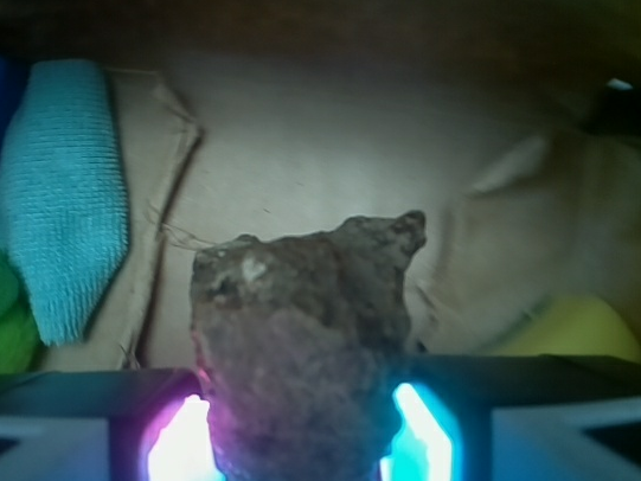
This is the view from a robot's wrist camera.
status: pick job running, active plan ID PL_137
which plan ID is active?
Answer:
The active plan ID is PL_137.
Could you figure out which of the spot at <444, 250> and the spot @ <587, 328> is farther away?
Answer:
spot at <444, 250>
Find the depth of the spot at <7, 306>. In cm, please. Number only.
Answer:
10.9
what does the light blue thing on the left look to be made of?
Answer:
knitted or woven fabric
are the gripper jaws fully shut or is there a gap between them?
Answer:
There's a gap between the jaws, with a rough grey-brown lump in it.
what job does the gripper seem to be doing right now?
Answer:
It seems to be grasping or holding a rough, rock-like lump.
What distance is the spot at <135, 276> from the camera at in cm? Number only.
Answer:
13.4
